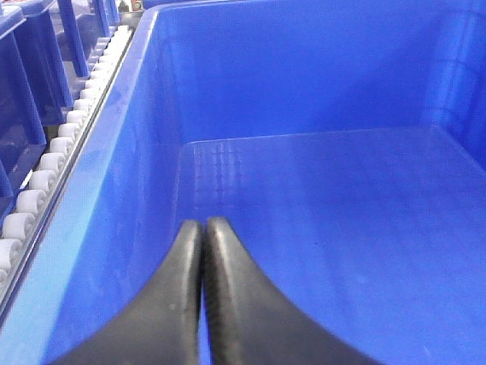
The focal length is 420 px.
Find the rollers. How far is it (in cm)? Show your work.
Position in the image: (34, 194)
Edge pixels: (17, 198), (42, 204)
Size in the image = √((42 - 17)² + (204 - 198)²) = 26 px
Actual size ≈ 2.6 cm
Distance = focal length × actual size / size in the image = 420 × 2.6 / 26 = 42.0 cm
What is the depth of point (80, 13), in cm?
68.1
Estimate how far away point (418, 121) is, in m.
0.47
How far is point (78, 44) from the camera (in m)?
0.66
